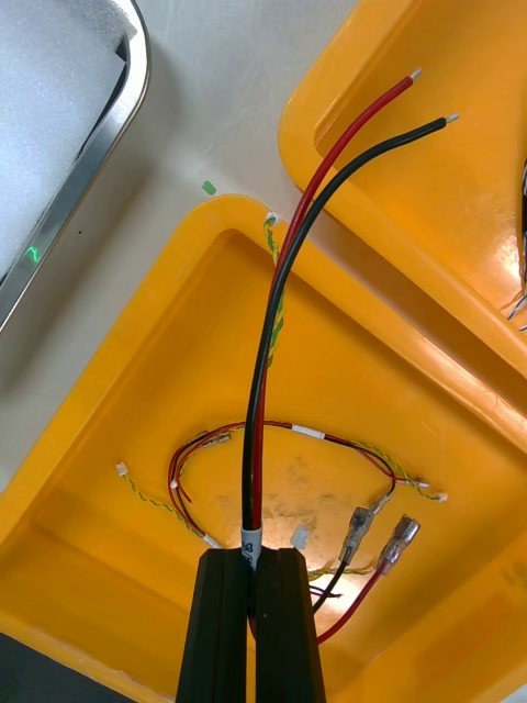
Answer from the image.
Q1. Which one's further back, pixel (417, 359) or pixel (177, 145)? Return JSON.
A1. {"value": "pixel (177, 145)"}

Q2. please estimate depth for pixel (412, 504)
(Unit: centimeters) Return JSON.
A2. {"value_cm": 31.0}

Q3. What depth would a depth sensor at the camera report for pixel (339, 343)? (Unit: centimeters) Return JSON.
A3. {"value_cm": 27.3}

